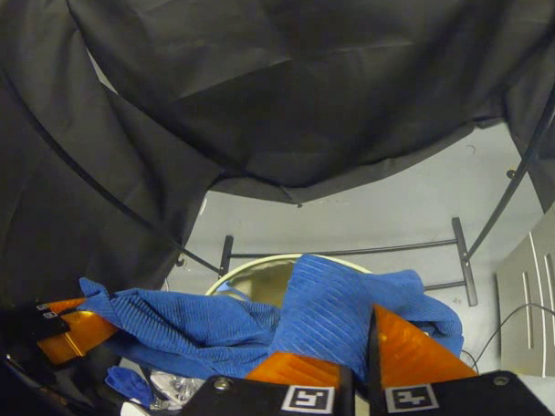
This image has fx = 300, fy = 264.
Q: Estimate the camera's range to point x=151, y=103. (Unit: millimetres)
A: 884mm.
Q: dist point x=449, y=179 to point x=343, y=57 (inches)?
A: 22.3in.
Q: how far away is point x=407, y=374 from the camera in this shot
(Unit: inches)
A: 3.0in.
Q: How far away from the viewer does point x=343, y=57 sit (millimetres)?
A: 692mm.
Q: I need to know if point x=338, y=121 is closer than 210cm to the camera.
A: Yes.
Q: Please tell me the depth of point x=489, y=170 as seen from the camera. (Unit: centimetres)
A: 79.7cm.
